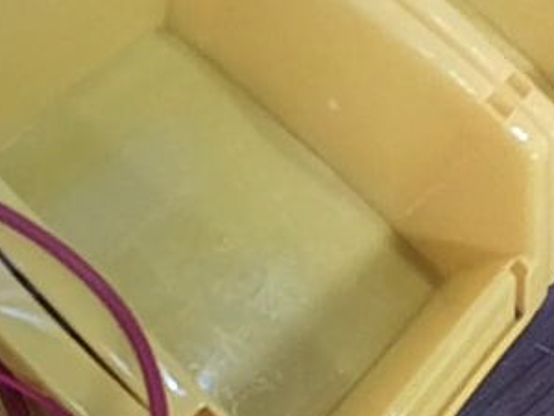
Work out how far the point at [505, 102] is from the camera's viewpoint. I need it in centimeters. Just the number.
15.9
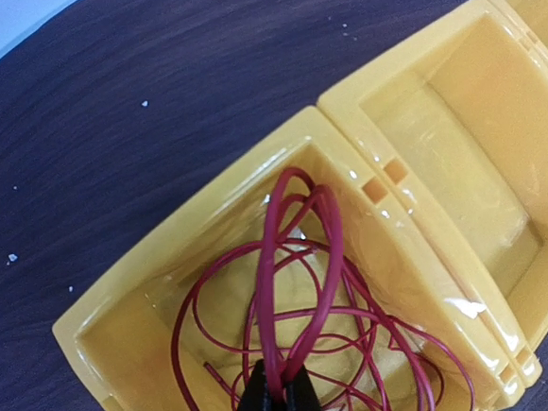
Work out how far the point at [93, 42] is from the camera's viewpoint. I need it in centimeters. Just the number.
18.9
